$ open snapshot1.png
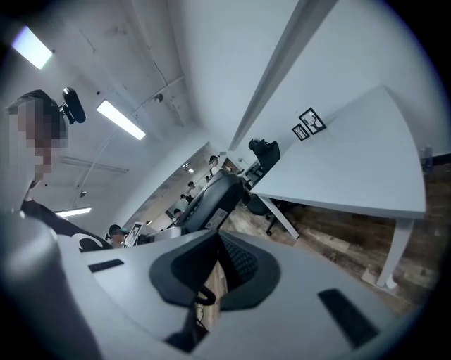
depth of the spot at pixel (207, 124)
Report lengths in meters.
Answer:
2.66 m
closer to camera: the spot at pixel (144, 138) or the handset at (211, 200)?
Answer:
the handset at (211, 200)
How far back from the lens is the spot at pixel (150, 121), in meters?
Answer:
2.11 m
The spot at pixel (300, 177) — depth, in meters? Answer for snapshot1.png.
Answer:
0.47 m
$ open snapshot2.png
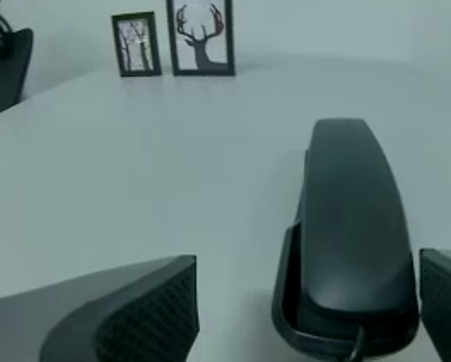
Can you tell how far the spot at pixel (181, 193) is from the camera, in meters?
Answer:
0.24 m
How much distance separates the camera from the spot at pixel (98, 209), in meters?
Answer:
0.24 m
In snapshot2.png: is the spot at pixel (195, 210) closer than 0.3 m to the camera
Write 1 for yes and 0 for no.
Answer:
1
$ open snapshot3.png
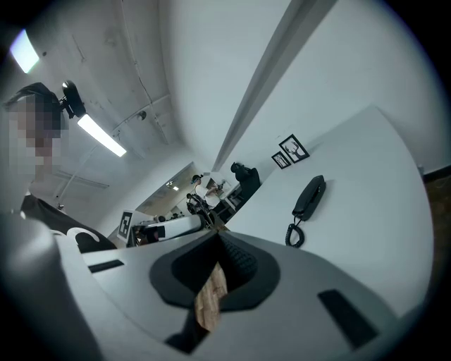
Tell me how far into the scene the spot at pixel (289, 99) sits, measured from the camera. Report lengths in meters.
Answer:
0.65 m
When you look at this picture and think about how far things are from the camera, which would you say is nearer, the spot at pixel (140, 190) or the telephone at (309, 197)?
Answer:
the telephone at (309, 197)
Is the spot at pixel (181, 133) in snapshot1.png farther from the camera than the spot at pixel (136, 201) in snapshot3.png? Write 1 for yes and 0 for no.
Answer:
1
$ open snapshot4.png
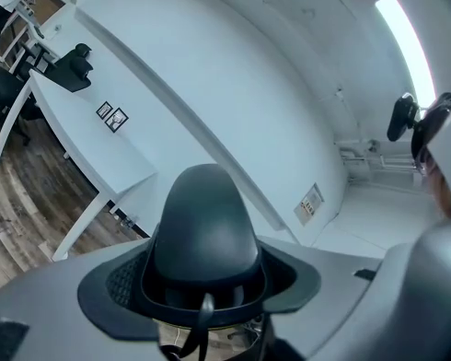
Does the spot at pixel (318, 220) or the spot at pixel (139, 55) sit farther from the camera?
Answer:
the spot at pixel (318, 220)
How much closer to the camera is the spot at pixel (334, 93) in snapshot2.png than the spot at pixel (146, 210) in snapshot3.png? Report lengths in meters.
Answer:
3.28 m
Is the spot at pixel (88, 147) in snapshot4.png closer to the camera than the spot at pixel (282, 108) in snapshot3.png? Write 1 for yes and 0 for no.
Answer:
1
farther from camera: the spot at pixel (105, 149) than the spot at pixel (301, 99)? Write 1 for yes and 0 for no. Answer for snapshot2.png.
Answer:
0
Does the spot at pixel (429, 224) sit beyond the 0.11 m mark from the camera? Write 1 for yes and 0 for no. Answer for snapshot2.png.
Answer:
1
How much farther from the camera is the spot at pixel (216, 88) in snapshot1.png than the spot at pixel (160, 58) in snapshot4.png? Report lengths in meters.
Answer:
0.28 m
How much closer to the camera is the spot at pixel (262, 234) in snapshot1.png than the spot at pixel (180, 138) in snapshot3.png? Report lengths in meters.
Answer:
1.61 m
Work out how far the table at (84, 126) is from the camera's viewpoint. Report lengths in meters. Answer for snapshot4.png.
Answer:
0.53 m
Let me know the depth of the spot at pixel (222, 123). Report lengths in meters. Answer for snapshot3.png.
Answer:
1.26 m
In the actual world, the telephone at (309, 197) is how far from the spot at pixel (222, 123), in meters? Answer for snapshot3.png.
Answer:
1.28 m
